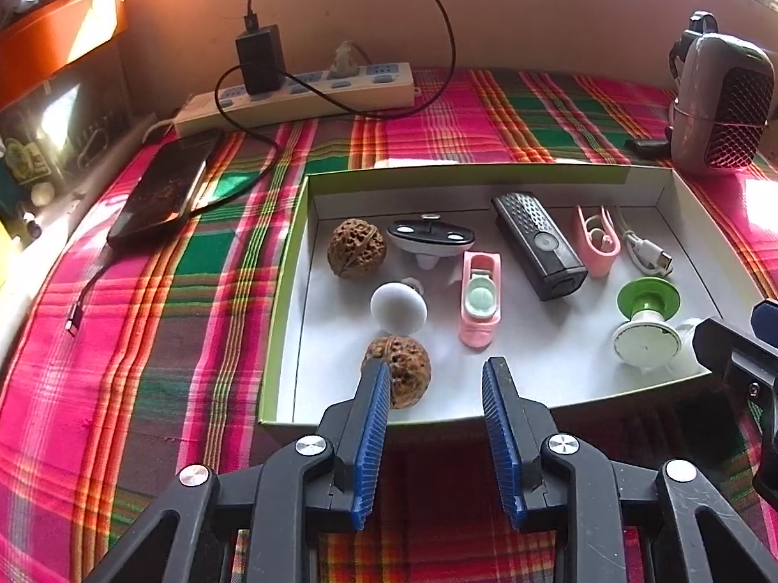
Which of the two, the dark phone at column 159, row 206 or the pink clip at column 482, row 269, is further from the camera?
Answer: dark phone
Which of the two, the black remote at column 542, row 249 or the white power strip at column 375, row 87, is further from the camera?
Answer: white power strip
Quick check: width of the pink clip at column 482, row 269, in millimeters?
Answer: 17
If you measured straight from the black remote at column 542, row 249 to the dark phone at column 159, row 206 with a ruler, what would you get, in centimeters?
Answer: 26.7
